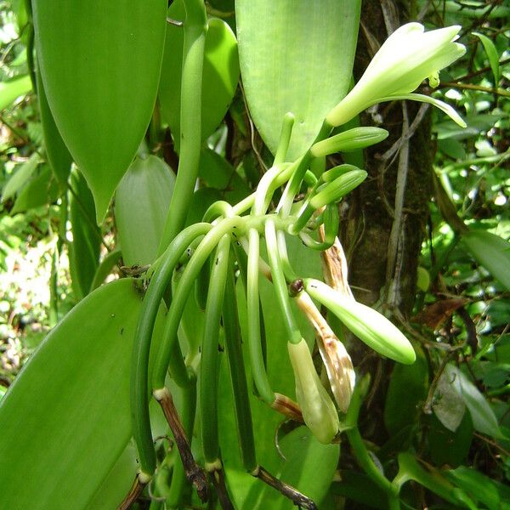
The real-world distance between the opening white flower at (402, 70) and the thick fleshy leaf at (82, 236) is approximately 35.5 centimetres.
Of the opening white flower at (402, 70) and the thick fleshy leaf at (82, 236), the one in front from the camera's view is the opening white flower.
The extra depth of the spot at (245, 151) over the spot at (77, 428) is 23.3 centimetres.
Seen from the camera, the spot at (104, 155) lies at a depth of 35.6 centimetres.
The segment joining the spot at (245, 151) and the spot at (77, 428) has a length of 27.3 centimetres.
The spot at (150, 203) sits 44.3 centimetres from the camera.
